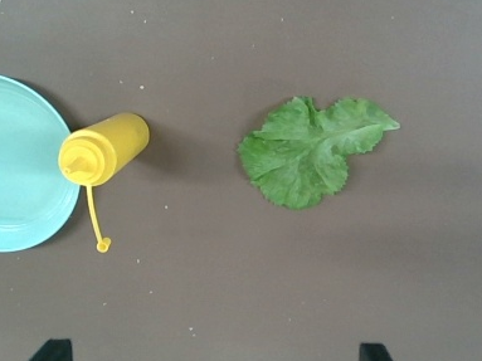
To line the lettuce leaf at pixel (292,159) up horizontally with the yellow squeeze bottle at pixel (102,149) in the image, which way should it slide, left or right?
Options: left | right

left

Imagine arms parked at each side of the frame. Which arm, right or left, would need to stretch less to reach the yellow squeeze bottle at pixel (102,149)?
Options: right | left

left

